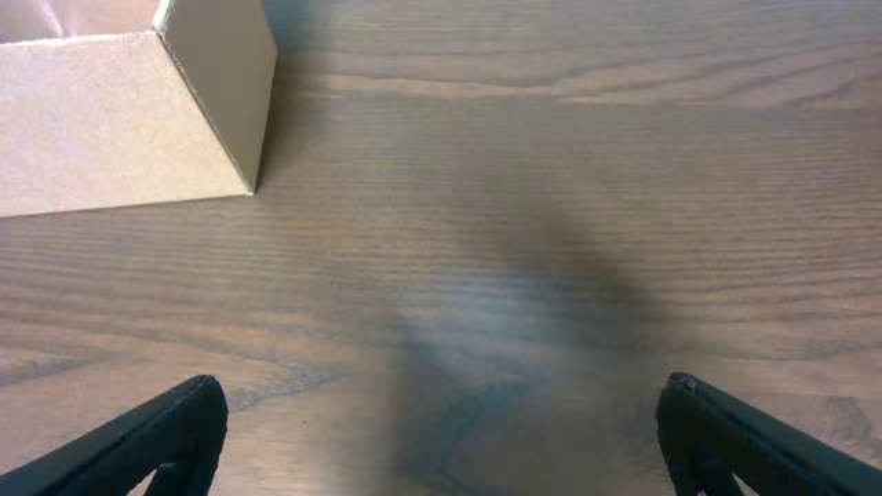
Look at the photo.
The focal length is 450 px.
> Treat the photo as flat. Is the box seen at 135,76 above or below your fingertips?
The box seen at 135,76 appears above the fingertips in the photo.
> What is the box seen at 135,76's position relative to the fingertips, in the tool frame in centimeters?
You'd move 12.3 cm to the left, 5.9 cm up and 11.9 cm forward.
